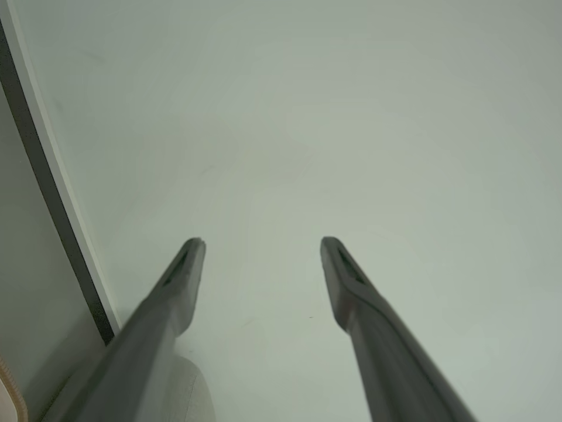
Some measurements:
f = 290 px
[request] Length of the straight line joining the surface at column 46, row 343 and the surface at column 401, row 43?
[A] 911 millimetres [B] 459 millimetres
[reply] A
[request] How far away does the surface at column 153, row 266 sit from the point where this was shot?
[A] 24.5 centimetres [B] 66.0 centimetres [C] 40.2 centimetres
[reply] B
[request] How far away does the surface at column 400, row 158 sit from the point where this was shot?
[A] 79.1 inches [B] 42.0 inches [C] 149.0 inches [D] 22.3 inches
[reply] D
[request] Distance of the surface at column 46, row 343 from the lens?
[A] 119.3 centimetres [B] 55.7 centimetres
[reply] B
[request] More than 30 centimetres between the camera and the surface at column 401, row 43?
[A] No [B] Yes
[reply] B
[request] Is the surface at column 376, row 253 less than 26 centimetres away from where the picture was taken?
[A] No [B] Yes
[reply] A
